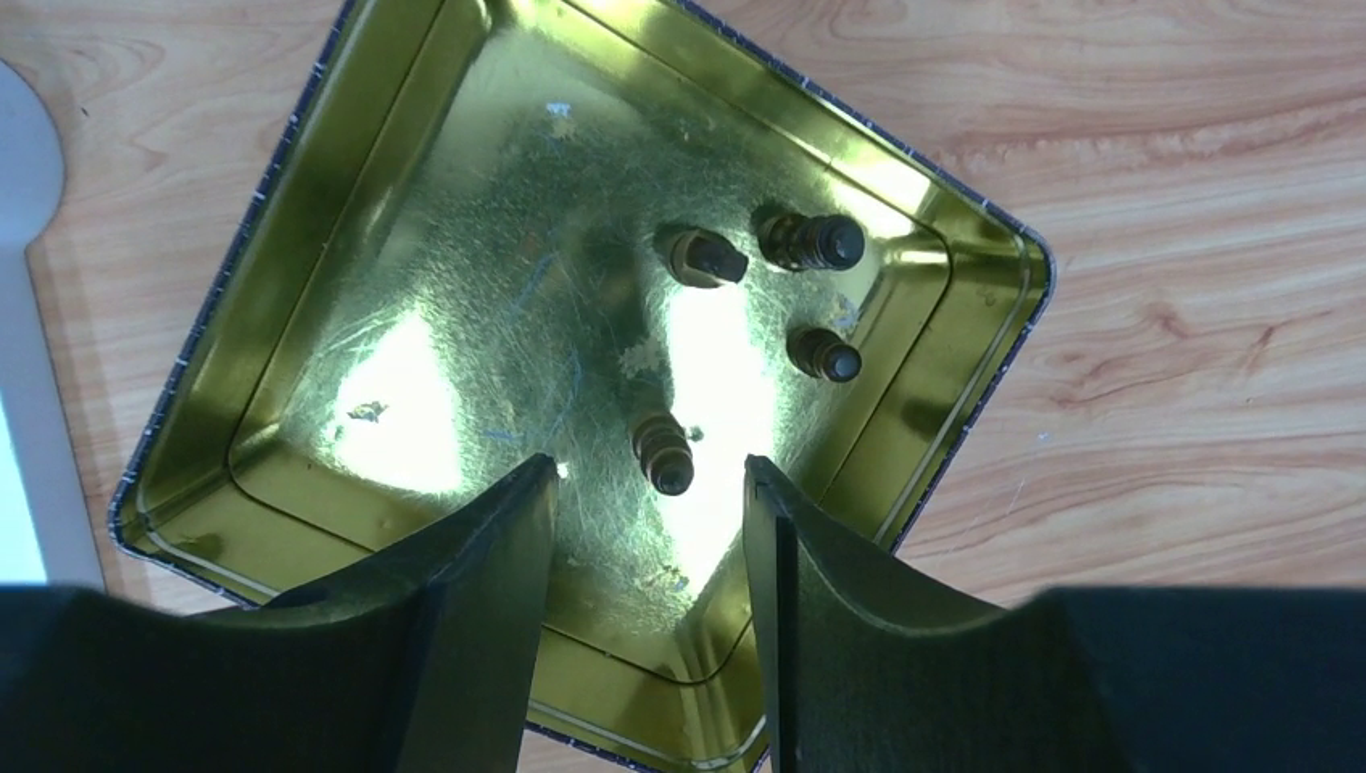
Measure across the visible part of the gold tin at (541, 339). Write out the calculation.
Actual span ≈ 16.9 cm
Edge pixels: (252, 204), (912, 513)
Span in the image = √((912 - 252)² + (513 - 204)²) = 729 px
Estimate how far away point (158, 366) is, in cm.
19.8
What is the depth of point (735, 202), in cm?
20.6
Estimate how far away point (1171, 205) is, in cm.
22.7
